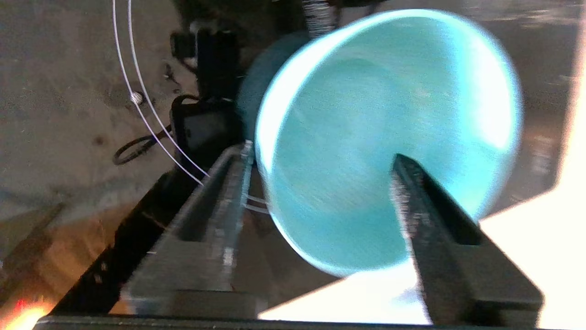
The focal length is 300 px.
Of the spot at pixel (331, 288) and the spot at pixel (219, 143), the camera is farther from the spot at pixel (331, 288).
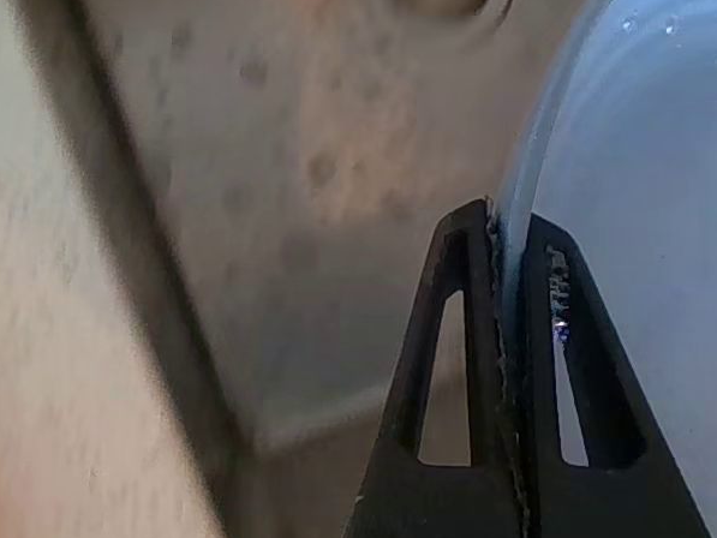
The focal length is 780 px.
Of the spot at pixel (470, 23) and the spot at pixel (72, 466), the camera is farther from the spot at pixel (470, 23).
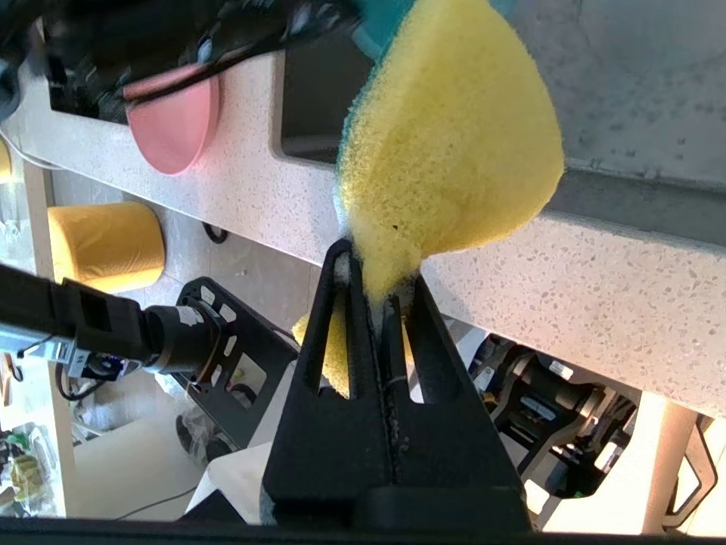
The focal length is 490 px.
Of the spot at pixel (230, 321) and the spot at pixel (147, 233), the camera is farther from the spot at pixel (147, 233).
